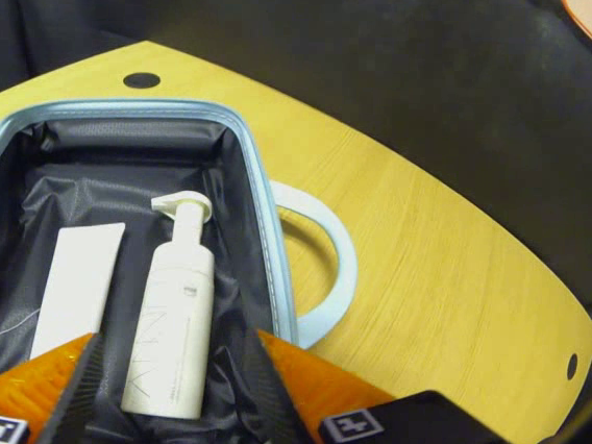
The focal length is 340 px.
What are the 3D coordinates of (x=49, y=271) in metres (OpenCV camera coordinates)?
(-0.170, 0.044, 0.186)

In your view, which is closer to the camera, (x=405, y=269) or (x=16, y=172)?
(x=16, y=172)

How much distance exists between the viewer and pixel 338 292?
0.225 meters

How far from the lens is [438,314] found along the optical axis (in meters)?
0.309

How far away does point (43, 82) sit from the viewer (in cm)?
36.4

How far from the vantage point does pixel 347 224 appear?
1.130 feet

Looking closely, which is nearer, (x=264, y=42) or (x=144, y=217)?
(x=144, y=217)

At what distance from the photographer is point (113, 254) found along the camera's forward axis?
0.691 ft

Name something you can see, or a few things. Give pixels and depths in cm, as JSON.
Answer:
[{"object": "smooth wood-grain table", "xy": [446, 259], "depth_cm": 35.9}, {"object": "suitcase", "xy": [259, 175], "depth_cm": 25.1}]

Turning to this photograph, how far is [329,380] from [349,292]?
122 millimetres

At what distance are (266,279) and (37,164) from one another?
24.1cm

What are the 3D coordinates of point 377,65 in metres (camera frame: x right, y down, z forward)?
(0.122, -0.217, 0.381)

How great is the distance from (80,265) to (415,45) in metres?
0.435

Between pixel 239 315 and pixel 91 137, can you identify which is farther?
pixel 91 137

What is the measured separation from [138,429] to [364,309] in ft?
0.685

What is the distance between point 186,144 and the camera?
0.279 m

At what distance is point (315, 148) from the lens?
0.412 metres

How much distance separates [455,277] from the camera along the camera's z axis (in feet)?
1.137
